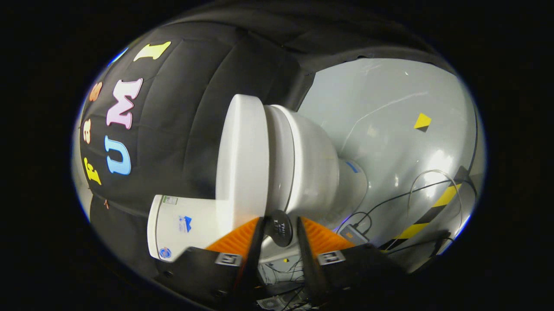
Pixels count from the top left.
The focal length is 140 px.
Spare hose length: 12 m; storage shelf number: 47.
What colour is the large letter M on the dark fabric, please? Pink
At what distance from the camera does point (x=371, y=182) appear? 0.333 m
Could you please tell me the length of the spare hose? 12 m
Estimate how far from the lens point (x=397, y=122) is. 0.279 m
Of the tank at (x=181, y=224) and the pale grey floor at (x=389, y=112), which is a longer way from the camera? the tank
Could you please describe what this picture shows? A wide-angle view from a gripper shows a white toilet standing on a shiny grey floor, with dark fabric and colourful letters to the left and cables to the right.
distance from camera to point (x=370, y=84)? 0.352 m
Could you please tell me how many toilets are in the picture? There is one toilet.
